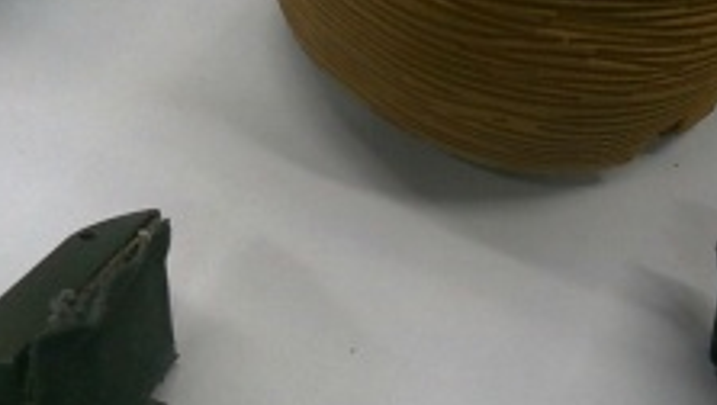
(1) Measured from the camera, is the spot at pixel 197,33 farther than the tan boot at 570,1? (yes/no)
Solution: Yes
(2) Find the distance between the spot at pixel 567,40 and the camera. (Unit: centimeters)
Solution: Roughly 8.1 centimeters.
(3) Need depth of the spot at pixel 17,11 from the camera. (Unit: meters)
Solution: Around 0.139 meters.
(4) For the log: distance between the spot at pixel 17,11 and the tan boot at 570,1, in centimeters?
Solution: I'd say 11.1 centimeters.
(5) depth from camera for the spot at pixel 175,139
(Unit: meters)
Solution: The camera is 0.123 meters from the spot at pixel 175,139.
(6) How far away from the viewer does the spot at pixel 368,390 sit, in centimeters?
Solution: About 10.1 centimeters from the camera.
